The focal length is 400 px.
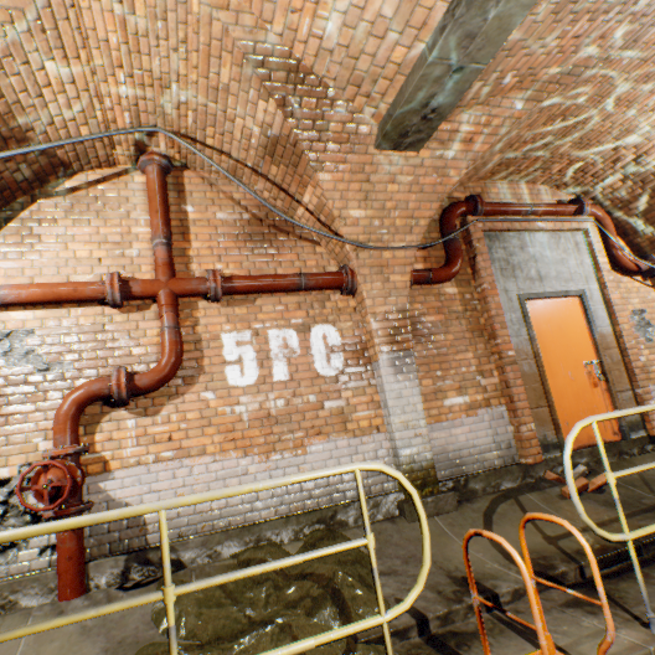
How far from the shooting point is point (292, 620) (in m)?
2.59

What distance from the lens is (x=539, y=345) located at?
569 cm

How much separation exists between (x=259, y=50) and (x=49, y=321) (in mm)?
3171

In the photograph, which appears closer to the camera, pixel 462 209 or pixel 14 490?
pixel 14 490

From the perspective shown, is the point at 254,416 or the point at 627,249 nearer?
the point at 254,416

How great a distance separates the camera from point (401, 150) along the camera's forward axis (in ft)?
14.6

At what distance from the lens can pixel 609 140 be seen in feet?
19.1

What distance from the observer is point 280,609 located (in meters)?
2.87

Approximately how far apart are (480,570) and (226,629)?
2.15 metres

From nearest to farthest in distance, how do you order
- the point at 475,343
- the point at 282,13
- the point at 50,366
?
the point at 282,13, the point at 50,366, the point at 475,343

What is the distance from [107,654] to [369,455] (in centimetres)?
290

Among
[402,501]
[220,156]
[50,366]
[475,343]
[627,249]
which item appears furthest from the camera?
[627,249]

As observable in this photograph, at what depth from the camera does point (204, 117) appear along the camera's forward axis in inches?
159

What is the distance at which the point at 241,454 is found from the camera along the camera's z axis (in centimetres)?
404

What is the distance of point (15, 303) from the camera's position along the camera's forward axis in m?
3.65

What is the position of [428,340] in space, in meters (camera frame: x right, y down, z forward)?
(1.29, 0.18, 5.19)

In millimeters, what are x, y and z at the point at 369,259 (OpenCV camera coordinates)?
(478, -786, 4774)

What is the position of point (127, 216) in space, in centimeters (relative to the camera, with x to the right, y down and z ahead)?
(-223, -123, 436)

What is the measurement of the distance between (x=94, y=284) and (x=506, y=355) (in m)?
4.94

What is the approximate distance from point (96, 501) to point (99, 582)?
2.22 feet

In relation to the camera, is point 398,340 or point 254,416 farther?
point 398,340

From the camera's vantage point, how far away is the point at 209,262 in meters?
4.52

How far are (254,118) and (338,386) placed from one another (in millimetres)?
2929
